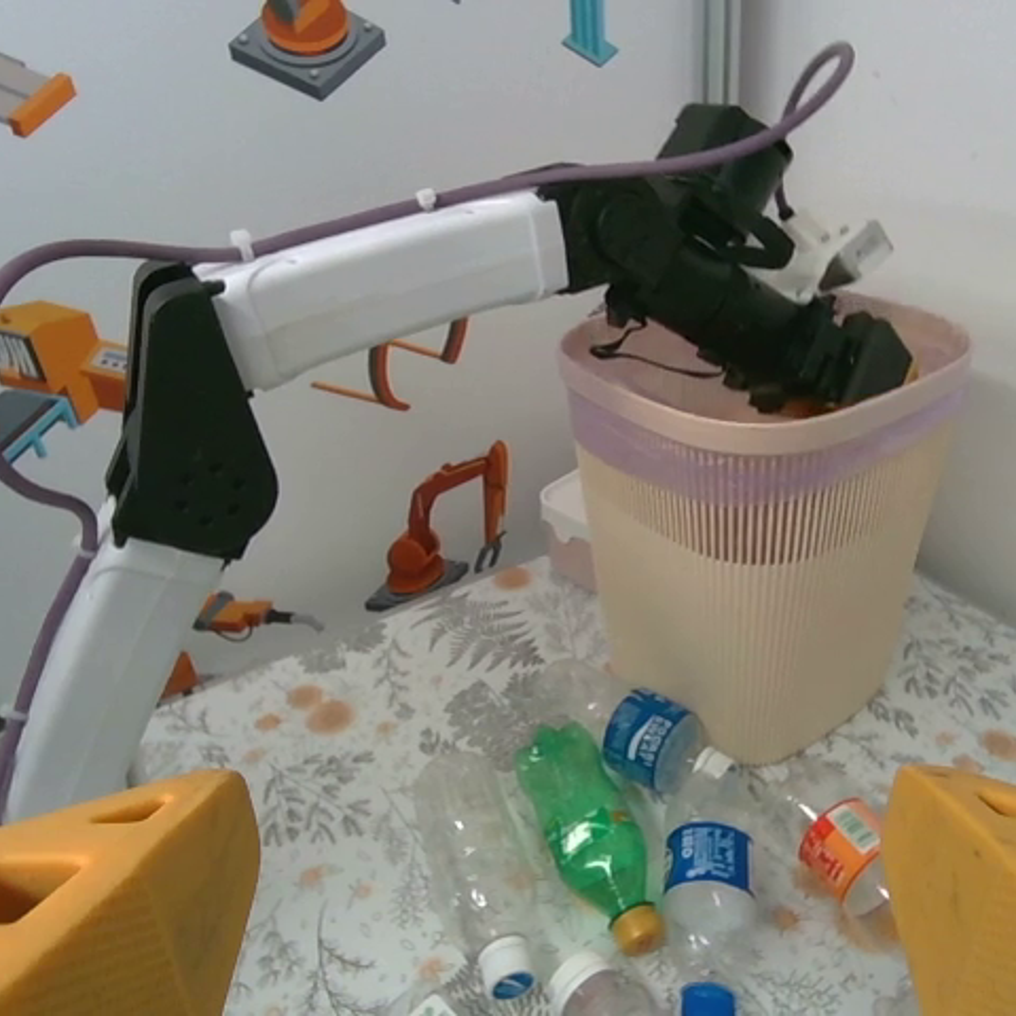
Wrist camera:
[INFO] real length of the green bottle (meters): 0.17
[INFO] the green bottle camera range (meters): 0.54
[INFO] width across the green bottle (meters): 0.06
